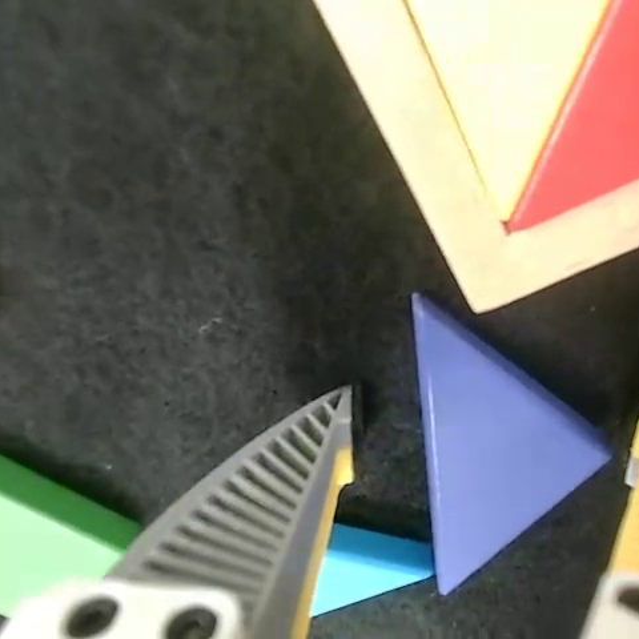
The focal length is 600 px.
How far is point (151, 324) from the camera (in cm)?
10.7
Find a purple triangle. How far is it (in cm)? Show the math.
Location: (489, 453)
Endpoints: (425, 445), (594, 430)
Span in the image = sqrt((594 - 425)**2 + (445 - 430)**2) = 170 px
Real span ~ 3.2 cm
Distance from the camera = focal length * real span / span in the image = 600 * 3.2 / 170 = 11.3 cm
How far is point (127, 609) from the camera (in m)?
0.070
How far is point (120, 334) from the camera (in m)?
0.108
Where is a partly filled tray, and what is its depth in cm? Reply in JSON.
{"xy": [418, 147], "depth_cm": 8.7}
